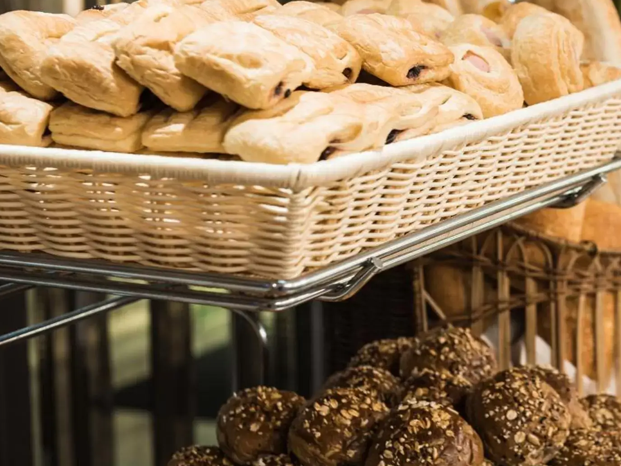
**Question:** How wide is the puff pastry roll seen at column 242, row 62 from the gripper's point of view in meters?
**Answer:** 0.06 meters

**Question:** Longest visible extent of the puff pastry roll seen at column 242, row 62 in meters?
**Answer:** 0.10 meters

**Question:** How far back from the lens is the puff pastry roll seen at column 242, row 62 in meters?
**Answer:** 1.42 meters

